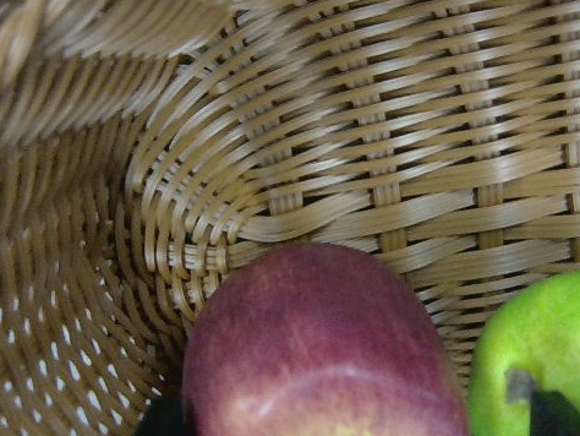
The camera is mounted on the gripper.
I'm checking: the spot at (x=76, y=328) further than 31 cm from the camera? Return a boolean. False
